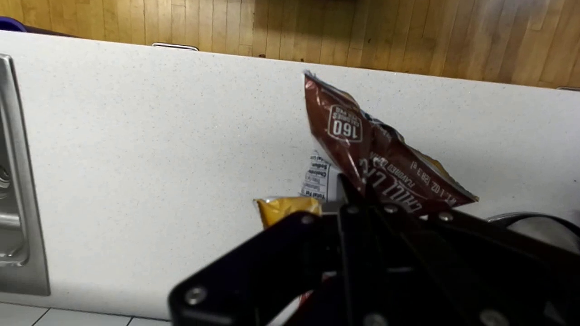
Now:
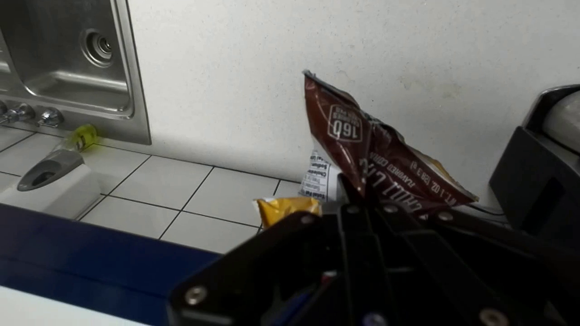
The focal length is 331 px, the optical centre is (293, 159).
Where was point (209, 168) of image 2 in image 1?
[125, 321]
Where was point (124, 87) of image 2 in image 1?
[17, 222]
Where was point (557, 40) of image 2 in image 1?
[489, 173]
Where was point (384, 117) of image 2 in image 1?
hidden
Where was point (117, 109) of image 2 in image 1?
[5, 254]
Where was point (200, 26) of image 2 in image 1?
[115, 162]
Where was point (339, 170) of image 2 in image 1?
moved
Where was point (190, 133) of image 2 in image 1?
[102, 279]
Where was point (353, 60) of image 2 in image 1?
[292, 195]
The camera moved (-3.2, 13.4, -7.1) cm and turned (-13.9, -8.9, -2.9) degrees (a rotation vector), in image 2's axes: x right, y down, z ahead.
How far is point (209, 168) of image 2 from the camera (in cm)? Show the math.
In image 1: (125, 321)
Lens distortion: small
Without the rotation = (125, 321) rotated by (13.9, 8.9, 2.9) degrees = (190, 218)
Parallax in y = 218 - 168 = 50 px
Pixels from centre = 218 - 159 = 59 px
Depth = (focal length × move down - pixels from centre × move ahead) / parallax = (331 × 13.4 - 59 × (-7.1)) / 50 = (4435.4 - (-418.9)) / 50 = 4854.3 / 50 = 97.1 cm
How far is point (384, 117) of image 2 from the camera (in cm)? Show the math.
In image 1: hidden, so can't triangulate
Estimated depth ≈ 79.7 cm
